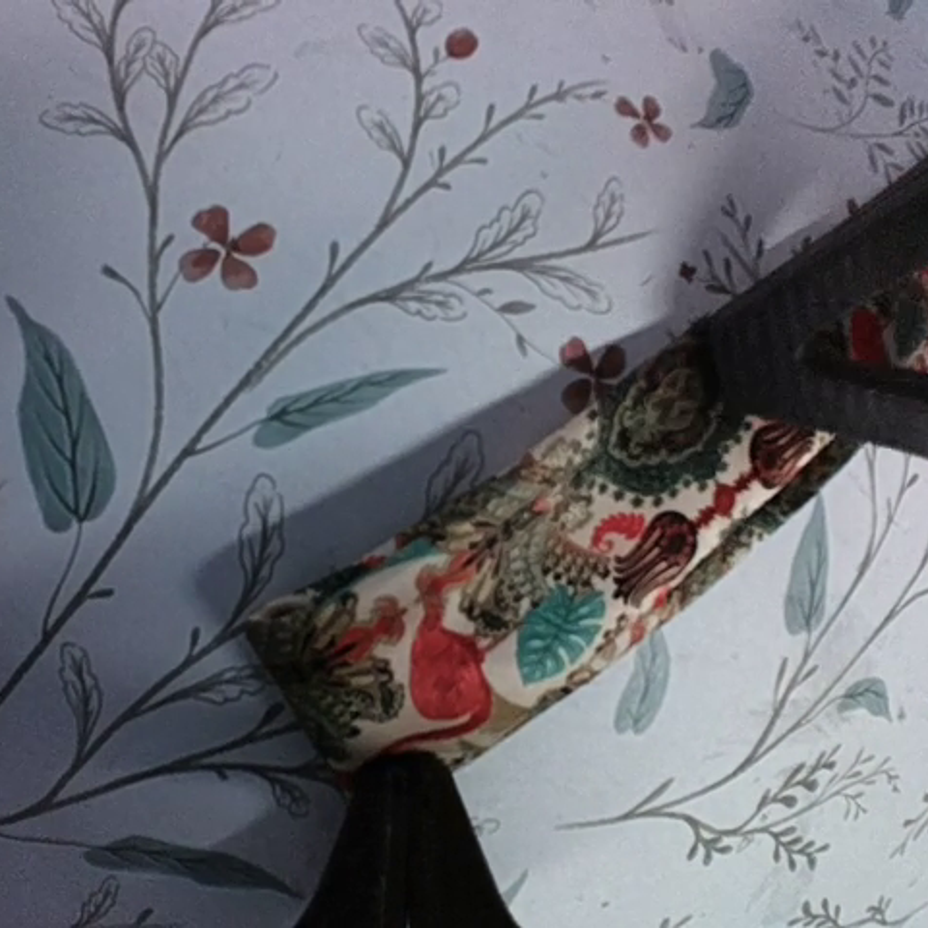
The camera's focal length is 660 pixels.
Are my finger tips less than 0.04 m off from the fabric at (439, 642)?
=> yes
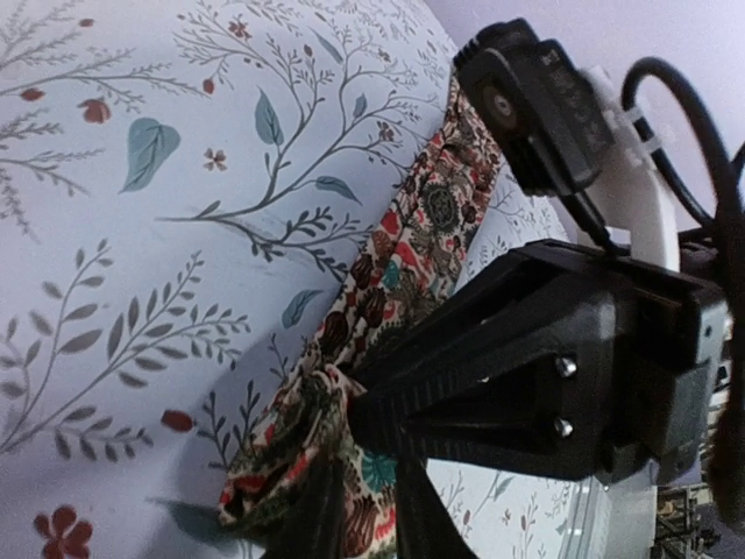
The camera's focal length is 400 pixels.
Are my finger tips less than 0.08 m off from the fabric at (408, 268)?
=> no
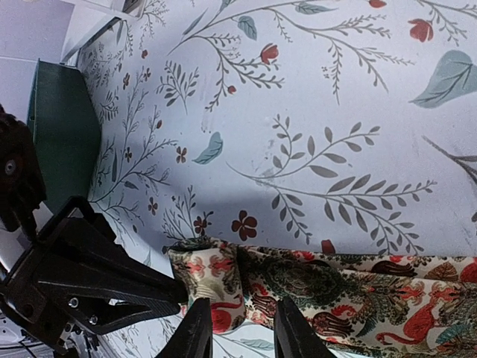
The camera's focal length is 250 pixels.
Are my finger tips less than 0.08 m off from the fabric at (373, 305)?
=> yes
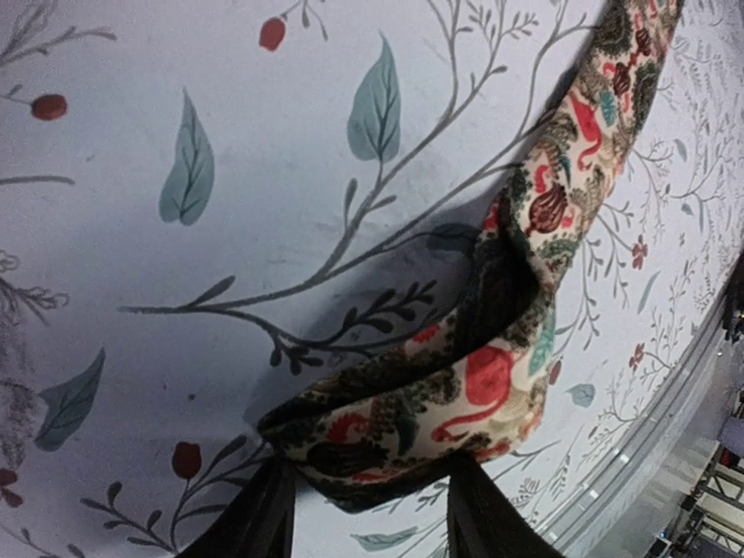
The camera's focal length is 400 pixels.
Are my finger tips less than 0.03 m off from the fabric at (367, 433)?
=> yes
